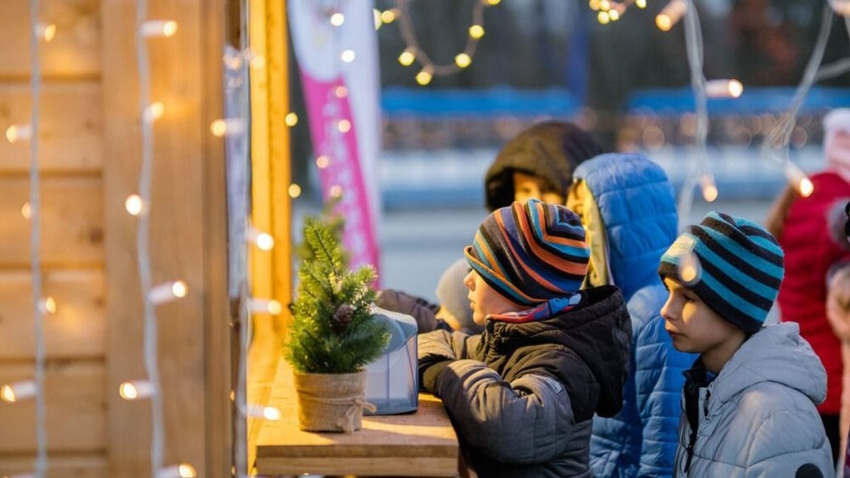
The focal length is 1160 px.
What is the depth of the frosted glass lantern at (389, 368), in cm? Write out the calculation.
Endpoints: (391, 311), (391, 415)
Physical size ≈ 23.9 cm
Apparent size = 415 − 311 = 104 px
Distance = focal length × physical size / apparent size = 1160 × 23.9 / 104 = 266.6 cm
